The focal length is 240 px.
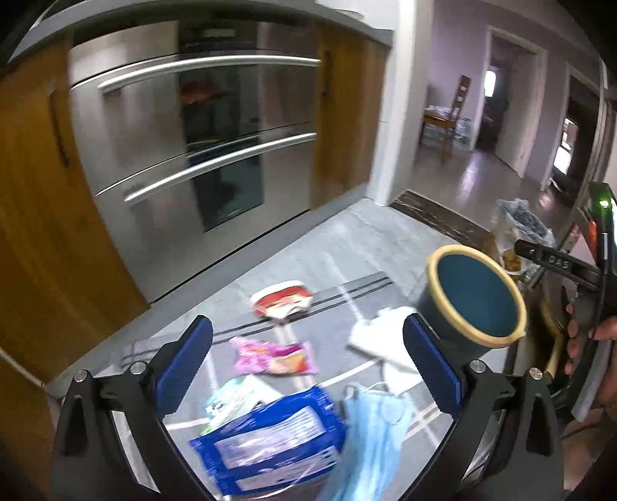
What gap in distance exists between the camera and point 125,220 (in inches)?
14.31

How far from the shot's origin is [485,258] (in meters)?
0.443

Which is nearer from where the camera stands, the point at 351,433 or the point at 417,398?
the point at 351,433

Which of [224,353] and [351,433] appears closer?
[351,433]

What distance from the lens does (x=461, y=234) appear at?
0.963 meters

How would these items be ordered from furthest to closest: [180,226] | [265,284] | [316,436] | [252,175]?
[265,284] > [252,175] > [180,226] > [316,436]

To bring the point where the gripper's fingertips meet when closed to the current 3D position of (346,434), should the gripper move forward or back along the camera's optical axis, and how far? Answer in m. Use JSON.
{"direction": "forward", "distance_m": 0.062}

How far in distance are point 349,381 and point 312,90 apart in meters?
0.677

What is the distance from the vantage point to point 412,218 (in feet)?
3.380

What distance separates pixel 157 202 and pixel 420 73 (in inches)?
43.54

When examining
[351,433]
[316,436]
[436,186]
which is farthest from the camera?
[436,186]

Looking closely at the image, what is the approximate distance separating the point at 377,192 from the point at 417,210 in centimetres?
23.3

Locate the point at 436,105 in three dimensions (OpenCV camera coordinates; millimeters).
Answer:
(1839, -2061, 2486)

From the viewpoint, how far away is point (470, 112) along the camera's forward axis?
7.230 feet

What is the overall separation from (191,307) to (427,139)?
10.087ft

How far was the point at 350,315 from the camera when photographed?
1.225 ft

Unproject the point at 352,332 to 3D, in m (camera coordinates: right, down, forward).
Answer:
(0.070, 0.119, 0.336)

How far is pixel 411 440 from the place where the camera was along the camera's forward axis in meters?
0.218

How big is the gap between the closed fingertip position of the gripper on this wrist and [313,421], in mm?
146

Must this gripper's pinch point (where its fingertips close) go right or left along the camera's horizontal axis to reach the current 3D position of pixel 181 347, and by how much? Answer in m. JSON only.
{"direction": "left", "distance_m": 0.047}

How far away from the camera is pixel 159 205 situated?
1.351ft

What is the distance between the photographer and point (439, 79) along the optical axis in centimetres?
222.3

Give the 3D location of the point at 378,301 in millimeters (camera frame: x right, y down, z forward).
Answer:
(126, 84, 394)

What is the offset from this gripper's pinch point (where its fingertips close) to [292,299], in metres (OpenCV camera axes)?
(-0.020, 0.037, 0.229)

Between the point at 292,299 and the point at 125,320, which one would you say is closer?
the point at 292,299

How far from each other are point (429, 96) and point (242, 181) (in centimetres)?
338.5

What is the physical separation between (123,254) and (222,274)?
1.032ft
